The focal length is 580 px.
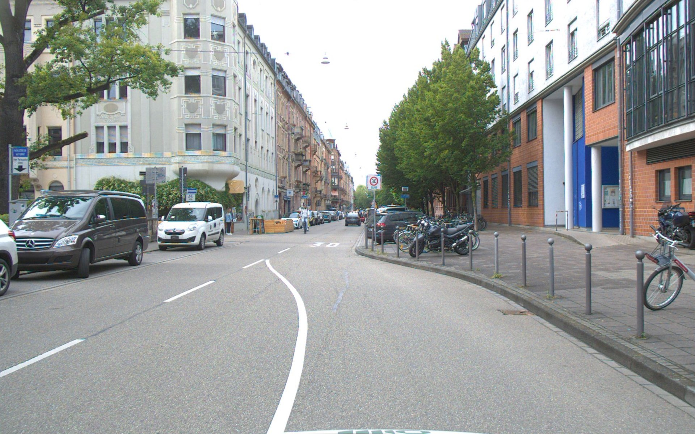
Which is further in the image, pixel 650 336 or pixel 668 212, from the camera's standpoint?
pixel 668 212

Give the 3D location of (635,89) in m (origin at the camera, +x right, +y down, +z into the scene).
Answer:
(9.53, -4.01, 19.73)

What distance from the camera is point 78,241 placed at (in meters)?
13.2

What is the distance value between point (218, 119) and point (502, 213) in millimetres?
21311

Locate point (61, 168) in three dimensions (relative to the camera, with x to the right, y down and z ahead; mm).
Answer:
(-20211, -2983, 40525)

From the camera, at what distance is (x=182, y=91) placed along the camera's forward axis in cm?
3981

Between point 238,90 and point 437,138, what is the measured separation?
1643cm

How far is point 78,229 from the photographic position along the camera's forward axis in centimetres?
1335

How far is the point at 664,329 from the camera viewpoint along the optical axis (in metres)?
6.90

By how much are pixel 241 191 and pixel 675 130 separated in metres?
30.5

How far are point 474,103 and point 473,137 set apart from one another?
211cm

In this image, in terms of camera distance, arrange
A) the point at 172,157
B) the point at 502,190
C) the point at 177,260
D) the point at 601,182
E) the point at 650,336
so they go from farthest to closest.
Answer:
1. the point at 502,190
2. the point at 172,157
3. the point at 601,182
4. the point at 177,260
5. the point at 650,336

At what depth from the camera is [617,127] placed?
890 inches

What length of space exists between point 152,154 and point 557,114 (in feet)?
87.2

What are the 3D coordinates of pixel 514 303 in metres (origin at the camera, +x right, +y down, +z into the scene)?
(2.81, 1.50, 10.19)

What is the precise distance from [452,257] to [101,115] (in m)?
32.0

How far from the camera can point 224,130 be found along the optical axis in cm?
4092

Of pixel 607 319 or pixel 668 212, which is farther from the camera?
pixel 668 212

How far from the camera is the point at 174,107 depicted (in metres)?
40.2

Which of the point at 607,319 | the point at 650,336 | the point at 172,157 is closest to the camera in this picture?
the point at 650,336

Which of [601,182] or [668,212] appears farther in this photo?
[601,182]

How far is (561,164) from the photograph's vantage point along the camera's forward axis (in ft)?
107

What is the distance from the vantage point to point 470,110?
108 ft
